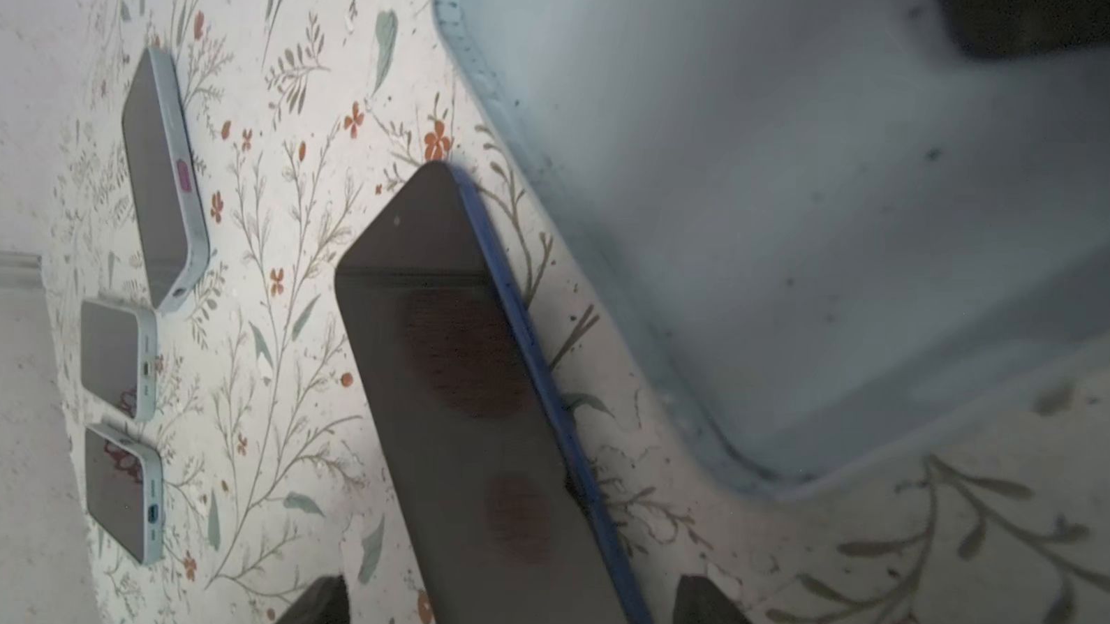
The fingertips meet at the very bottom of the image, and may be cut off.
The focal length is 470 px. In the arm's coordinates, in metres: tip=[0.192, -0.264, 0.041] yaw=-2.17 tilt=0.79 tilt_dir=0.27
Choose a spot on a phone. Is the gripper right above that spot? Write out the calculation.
Phone: pixel (489, 442)
Where the gripper would land: (587, 544)
Offset right in the image ≈ -0.032 m
Offset up in the image ≈ 0.022 m
Image right, in the arm's axes = (cos(yaw), sin(yaw)) = (cos(-2.17), sin(-2.17)) = (-0.564, -0.826)
Image up, in the arm's axes = (-sin(yaw), cos(yaw)) = (0.826, -0.564)
Move = offset right × image right + offset up × image up = -0.032 × (-0.564, -0.826) + 0.022 × (0.826, -0.564) = (0.036, 0.014) m
New position = tip + move = (0.192, -0.264) + (0.036, 0.014) = (0.228, -0.250) m
Length of the move = √(0.036² + 0.014²) = 0.039 m
Lined up (within 0.02 m)? 0.039 ≥ 0.02, so no
